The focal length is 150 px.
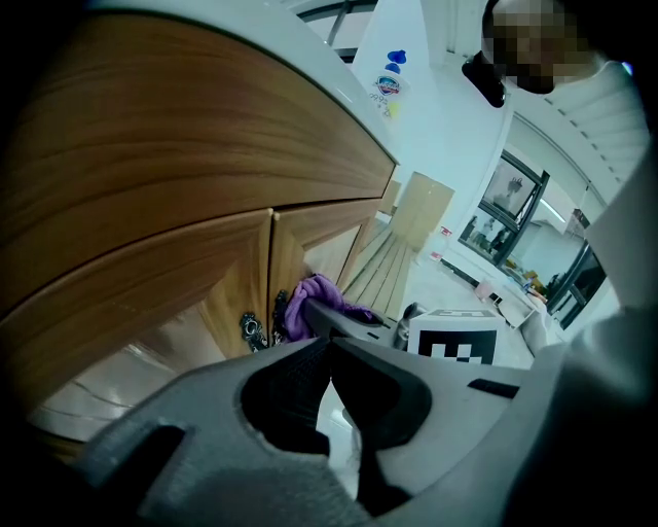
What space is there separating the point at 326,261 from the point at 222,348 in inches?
6.74

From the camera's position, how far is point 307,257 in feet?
0.55

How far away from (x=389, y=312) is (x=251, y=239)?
37.73 inches

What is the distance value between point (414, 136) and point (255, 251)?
254.3cm

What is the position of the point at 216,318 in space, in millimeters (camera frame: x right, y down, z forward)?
(-75, 39, 86)

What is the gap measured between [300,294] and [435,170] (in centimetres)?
241.1

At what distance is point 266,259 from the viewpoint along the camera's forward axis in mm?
104

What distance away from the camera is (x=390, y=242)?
177.0 cm

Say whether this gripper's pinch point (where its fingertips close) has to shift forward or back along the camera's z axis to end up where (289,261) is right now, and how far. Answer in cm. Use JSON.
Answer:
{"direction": "forward", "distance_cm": 2.3}

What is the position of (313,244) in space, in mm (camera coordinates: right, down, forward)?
(-16, -16, 158)

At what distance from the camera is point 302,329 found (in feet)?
0.59

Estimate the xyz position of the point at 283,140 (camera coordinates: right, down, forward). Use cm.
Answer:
(-2.3, -5.9, 6.5)

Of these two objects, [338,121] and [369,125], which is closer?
[338,121]

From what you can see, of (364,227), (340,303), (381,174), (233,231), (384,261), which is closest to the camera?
(233,231)

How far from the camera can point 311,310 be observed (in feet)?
0.54

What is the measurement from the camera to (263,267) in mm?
104

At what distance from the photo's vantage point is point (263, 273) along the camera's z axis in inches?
4.22

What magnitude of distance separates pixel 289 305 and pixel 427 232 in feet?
7.79

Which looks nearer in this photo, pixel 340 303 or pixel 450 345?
pixel 450 345

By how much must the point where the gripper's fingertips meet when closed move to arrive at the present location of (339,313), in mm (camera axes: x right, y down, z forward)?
(3, 3, 46)

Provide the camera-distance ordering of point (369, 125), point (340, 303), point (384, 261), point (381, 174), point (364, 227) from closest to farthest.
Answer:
point (369, 125) → point (340, 303) → point (381, 174) → point (364, 227) → point (384, 261)

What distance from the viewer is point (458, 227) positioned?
176.7 centimetres

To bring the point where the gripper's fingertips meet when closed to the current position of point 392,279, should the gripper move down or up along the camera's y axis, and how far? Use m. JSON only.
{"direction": "down", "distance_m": 0.104}

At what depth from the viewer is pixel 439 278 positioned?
5.239 feet

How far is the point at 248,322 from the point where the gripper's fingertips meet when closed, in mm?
75

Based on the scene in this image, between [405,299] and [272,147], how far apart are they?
3.957 feet

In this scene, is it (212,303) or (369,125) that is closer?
(212,303)
